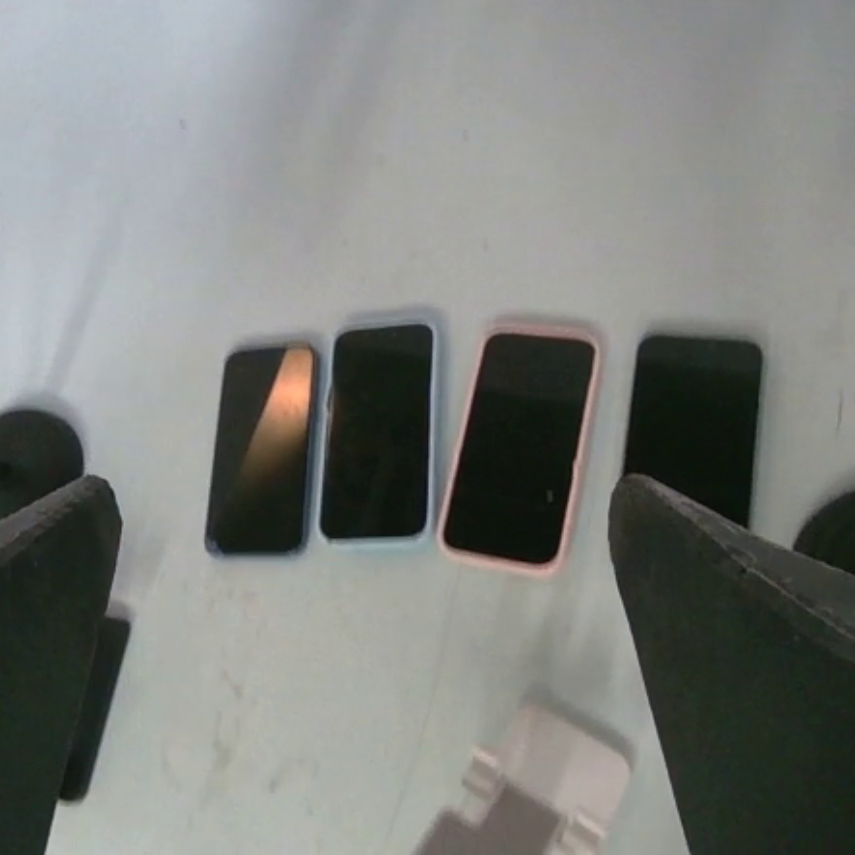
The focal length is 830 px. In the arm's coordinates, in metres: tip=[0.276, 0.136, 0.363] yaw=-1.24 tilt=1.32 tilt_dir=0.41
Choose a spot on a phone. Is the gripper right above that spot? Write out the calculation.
Phone: at (512, 483)
Spot straight below the gripper: (569, 675)
Offset right in the picture ≈ -0.021 m
Offset up in the picture ≈ 0.108 m
Picture right, in the arm's axes = (cos(yaw), sin(yaw)) = (cos(-1.24), sin(-1.24)) = (0.325, -0.946)
Picture up, in the arm's axes = (-sin(yaw), cos(yaw)) = (0.946, 0.325)
Move = offset right × picture right + offset up × picture up = -0.021 × (0.325, -0.946) + 0.108 × (0.946, 0.325) = (0.095, 0.055) m
Target = tip + move = (0.276, 0.136) + (0.095, 0.055) = (0.371, 0.191) m
Distance to move = √(0.095² + 0.055²) = 0.110 m
Lined up (within 0.02 m)? 0.110 ≥ 0.02, so no
